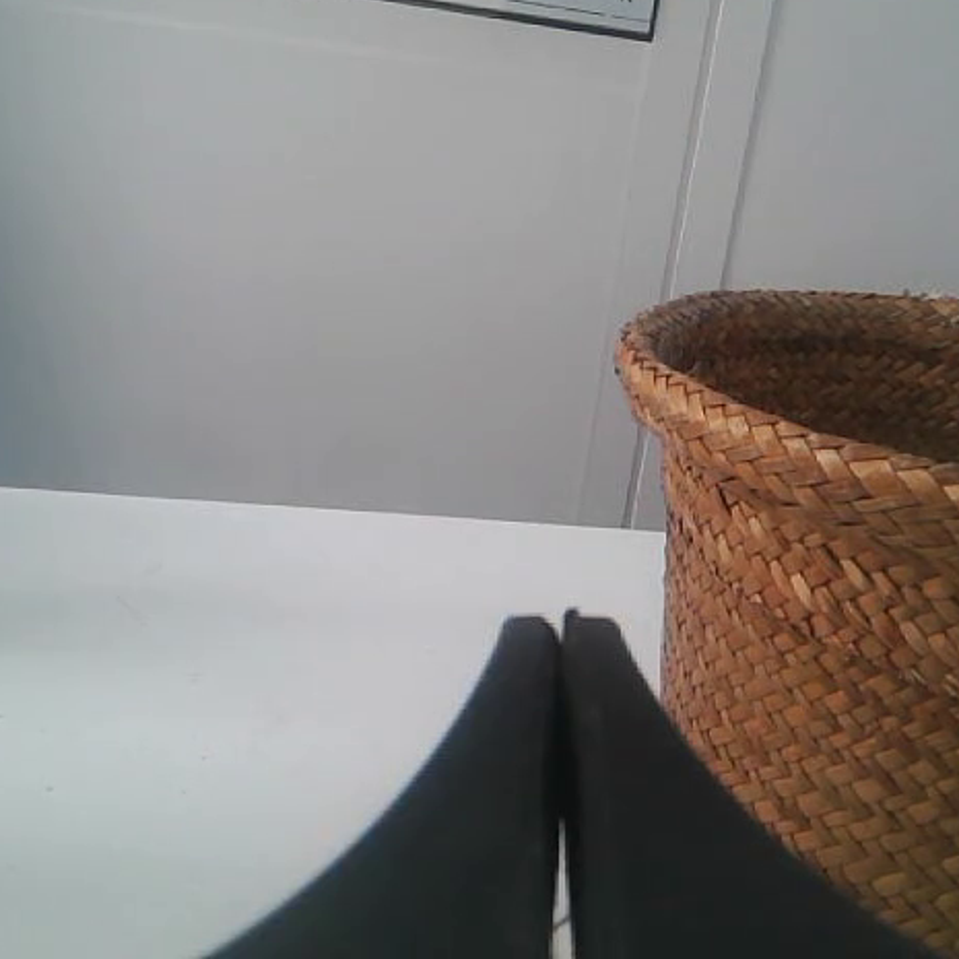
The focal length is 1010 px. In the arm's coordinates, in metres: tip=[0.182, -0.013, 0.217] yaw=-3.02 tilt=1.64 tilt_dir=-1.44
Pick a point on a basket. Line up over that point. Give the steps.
Basket: pixel (920, 590)
Where the gripper would land: below the picture
Error right in the picture ≈ 0.092 m
Error up in the picture ≈ 0.112 m
Picture right, in the arm's axes = (cos(yaw), sin(yaw)) = (cos(-3.02), sin(-3.02)) = (-0.993, -0.121)
Picture up, in the arm's axes = (-sin(yaw), cos(yaw)) = (0.121, -0.993)
Move = error right × picture right + error up × picture up = 0.092 × (-0.993, -0.121) + 0.112 × (0.121, -0.993) = (-0.078, -0.122) m
Target = tip + move = (0.182, -0.013) + (-0.078, -0.122) = (0.104, -0.135) m
Distance to move = √((-0.078)² + (-0.122)²) = 0.145 m
Lined up before moving (within 0.02 m)? 0.145 ≥ 0.02, so no
